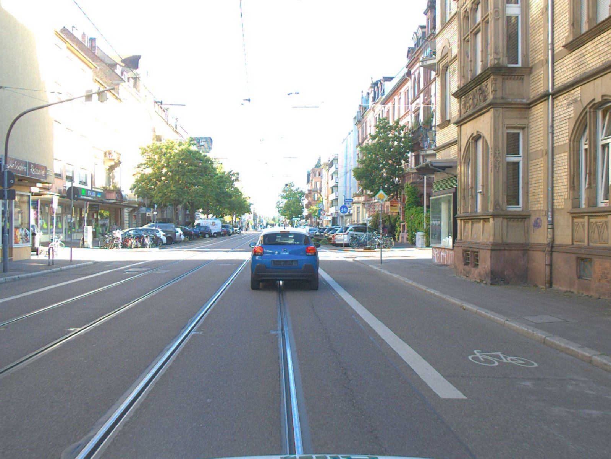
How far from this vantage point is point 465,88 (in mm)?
18507

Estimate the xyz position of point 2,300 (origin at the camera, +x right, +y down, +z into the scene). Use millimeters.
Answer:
(-6504, 1456, 13174)

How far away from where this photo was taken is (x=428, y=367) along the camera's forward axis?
6.98m

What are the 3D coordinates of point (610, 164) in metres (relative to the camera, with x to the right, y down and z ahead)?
(6.64, -1.34, 13.50)

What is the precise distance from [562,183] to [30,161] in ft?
67.6

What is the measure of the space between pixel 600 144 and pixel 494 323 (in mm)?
5637

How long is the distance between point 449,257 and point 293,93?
28.6ft

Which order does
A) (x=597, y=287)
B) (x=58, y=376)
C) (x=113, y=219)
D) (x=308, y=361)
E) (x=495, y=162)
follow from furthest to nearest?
(x=113, y=219)
(x=495, y=162)
(x=597, y=287)
(x=308, y=361)
(x=58, y=376)

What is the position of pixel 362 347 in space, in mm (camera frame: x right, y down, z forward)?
(735, 1445, 7926)

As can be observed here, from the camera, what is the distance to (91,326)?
9.70 metres

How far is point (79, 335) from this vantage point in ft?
28.9

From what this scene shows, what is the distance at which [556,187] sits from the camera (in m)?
15.3

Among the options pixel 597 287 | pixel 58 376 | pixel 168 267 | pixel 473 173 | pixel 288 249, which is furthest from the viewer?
pixel 168 267

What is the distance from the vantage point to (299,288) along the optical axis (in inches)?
608

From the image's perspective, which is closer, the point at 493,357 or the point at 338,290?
the point at 493,357

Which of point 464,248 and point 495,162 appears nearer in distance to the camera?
point 495,162

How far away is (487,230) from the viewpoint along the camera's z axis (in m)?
17.2

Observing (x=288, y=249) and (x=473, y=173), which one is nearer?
(x=288, y=249)

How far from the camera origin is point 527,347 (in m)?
8.34

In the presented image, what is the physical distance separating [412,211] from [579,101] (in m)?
33.3

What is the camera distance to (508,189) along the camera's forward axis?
16.7 meters

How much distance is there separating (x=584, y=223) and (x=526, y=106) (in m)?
3.65

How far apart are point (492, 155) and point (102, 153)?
51.3m
